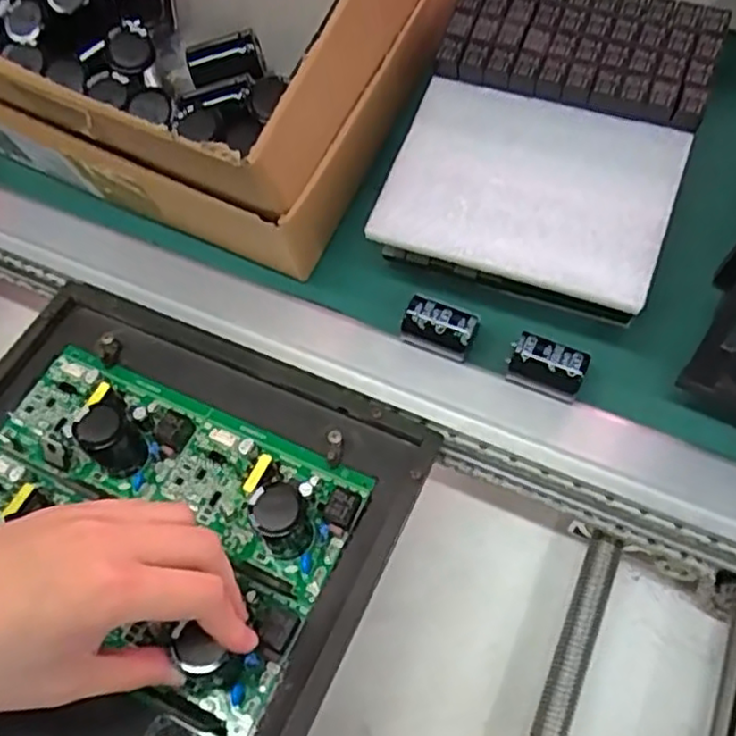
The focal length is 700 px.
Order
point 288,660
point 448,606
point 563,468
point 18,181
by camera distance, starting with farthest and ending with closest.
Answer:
point 18,181
point 448,606
point 563,468
point 288,660

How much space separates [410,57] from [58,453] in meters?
0.327

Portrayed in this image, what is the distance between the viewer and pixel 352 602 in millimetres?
368

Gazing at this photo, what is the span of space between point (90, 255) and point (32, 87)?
0.124m

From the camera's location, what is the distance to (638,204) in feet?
1.269

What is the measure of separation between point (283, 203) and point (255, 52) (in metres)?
0.101

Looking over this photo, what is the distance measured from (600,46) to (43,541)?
392mm

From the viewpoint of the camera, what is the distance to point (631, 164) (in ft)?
1.299

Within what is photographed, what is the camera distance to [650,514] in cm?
38.8

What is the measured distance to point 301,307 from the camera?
1.498 feet

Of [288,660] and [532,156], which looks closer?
[288,660]

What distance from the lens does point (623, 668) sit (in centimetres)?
44.6

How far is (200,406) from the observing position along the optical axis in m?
0.426

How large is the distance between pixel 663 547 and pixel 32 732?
0.348 metres

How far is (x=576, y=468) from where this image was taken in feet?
1.304

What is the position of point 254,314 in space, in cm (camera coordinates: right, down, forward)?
(-7.3, -3.4, 45.3)

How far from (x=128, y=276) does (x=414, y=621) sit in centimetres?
29.9

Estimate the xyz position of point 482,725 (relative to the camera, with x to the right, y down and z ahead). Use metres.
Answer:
(0.070, 0.218, 0.429)

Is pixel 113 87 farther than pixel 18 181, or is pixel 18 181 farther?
pixel 18 181

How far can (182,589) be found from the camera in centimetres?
28.4

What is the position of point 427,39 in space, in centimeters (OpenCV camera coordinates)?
(3.9, -21.8, 46.8)

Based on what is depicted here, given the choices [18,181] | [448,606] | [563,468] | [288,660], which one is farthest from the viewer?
[18,181]

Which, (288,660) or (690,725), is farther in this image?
(690,725)
